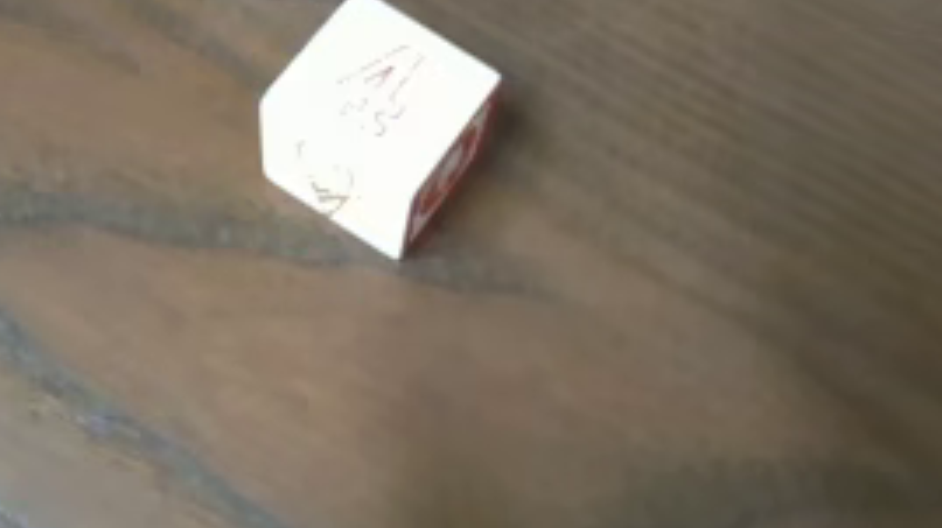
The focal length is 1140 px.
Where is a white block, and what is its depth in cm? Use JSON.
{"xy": [379, 99], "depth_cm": 18.6}
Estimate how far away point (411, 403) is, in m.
0.198
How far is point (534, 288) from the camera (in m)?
0.211
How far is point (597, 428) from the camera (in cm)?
20.2
